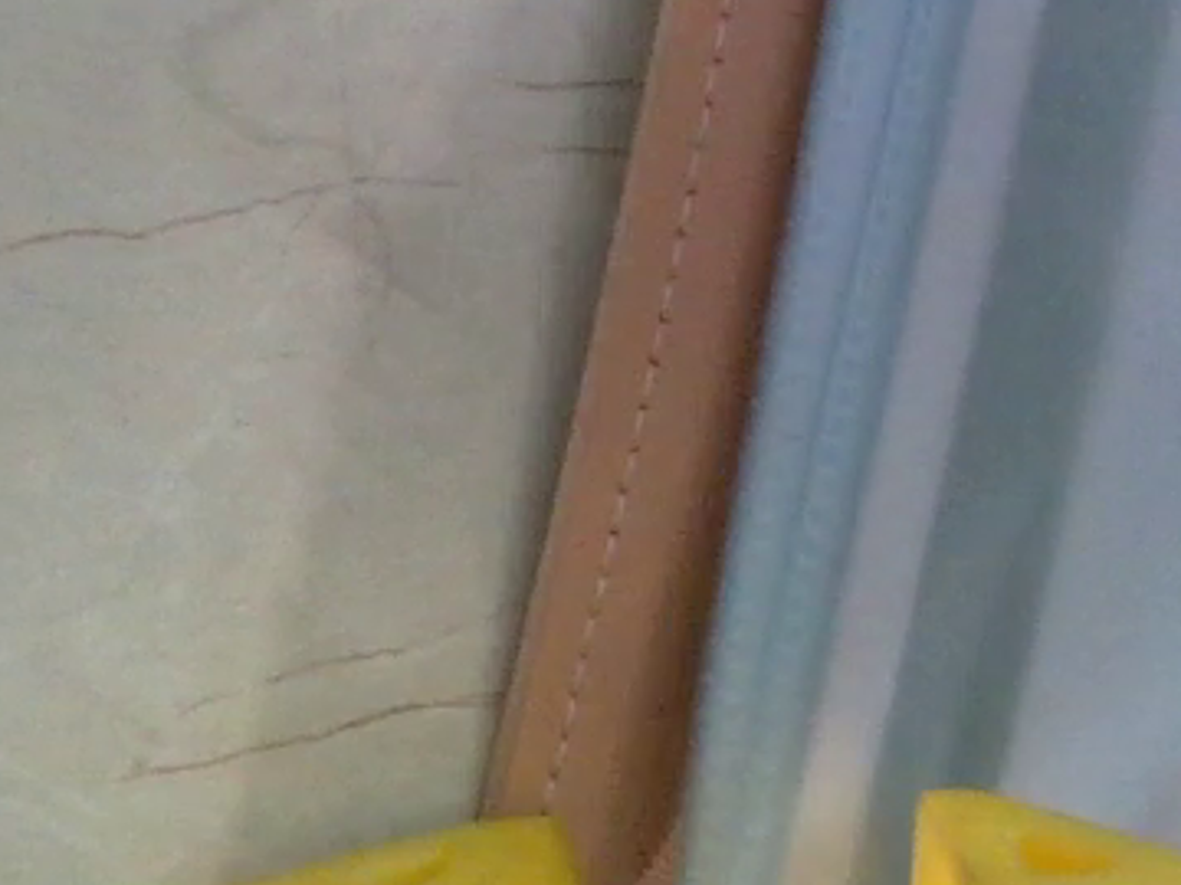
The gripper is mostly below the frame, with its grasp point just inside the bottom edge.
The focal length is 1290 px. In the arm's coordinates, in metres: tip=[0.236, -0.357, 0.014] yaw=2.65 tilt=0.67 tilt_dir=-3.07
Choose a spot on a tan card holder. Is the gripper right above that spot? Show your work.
Tan card holder: pixel (588, 748)
Spot straight below the gripper: (717, 861)
Offset right in the image ~ -0.011 m
Offset up in the image ~ 0.011 m
Image right, in the arm's axes = (cos(yaw), sin(yaw)) = (cos(2.65), sin(2.65)) = (-0.882, 0.472)
Image up, in the arm's axes = (-sin(yaw), cos(yaw)) = (-0.472, -0.882)
Move = offset right * image right + offset up * image up = -0.011 * (-0.882, 0.472) + 0.011 * (-0.472, -0.882) = (0.005, -0.015) m
Goal = tip + move = (0.236, -0.357) + (0.005, -0.015) = (0.241, -0.372) m
Distance to move = sqrt(0.005**2 + (-0.015)**2) = 0.016 m
Lined up (within 0.02 m)? 0.016 < 0.02, so yes
